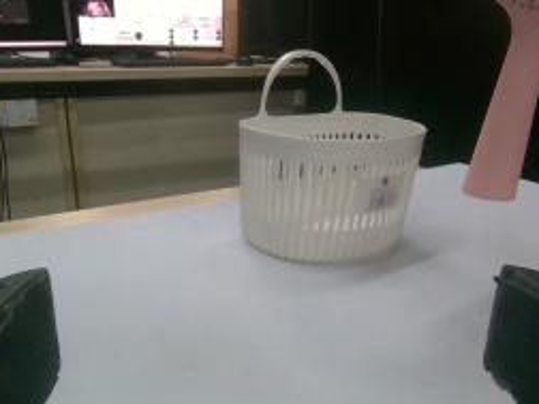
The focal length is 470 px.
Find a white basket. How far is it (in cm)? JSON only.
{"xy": [330, 163], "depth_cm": 32.9}
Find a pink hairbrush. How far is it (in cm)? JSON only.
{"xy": [516, 112], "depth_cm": 26.6}
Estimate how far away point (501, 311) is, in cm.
8.9
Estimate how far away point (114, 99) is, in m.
1.46
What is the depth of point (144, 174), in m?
1.62
